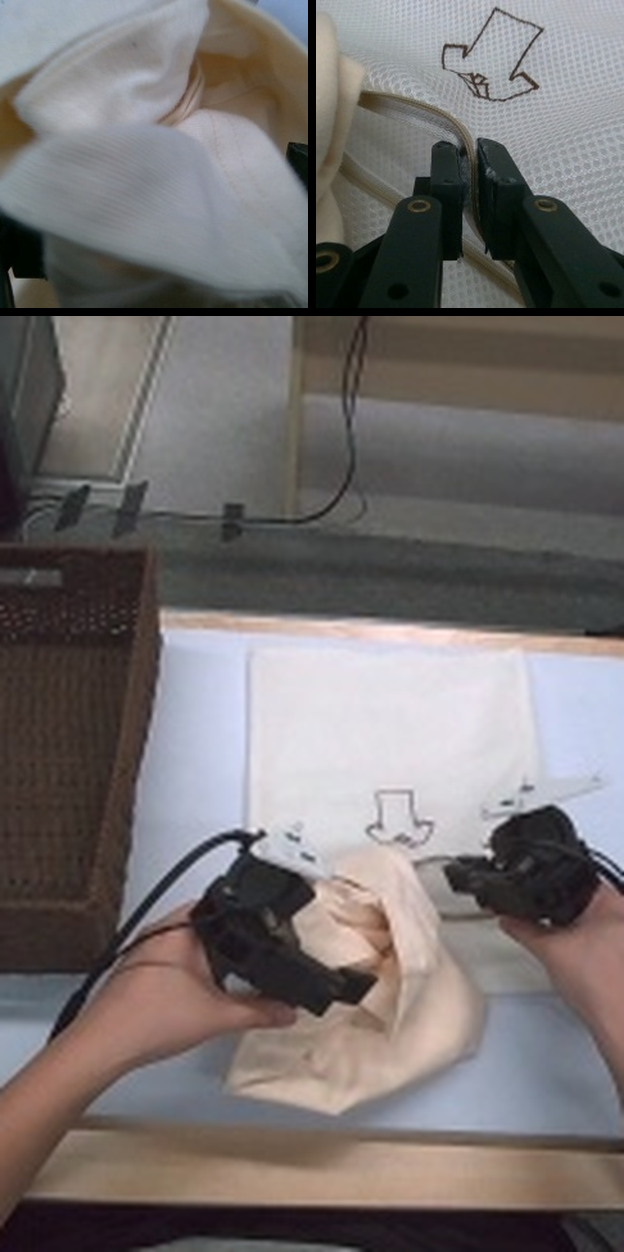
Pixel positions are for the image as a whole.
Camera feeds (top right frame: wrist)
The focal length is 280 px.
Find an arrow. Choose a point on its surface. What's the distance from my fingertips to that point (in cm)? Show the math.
Where the fingertips would meet: pixel (472, 170), depth ≈ 11.2 cm
Arrow: pixel (490, 58), depth ≈ 16.9 cm
Forward = object depth − fingertip depth = 16.9 − 11.2 = 5.7 cm
Right of the fingertips ≈ 1.5 cm
Down from the fingertips ≈ -6.4 cm
Distance = √(forward² + right² + down²) = √(5.7² + 1.5² + (-6.4)²) = 8.7 cm
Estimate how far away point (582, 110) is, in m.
0.146
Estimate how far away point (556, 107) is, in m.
0.156
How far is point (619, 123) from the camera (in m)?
0.118
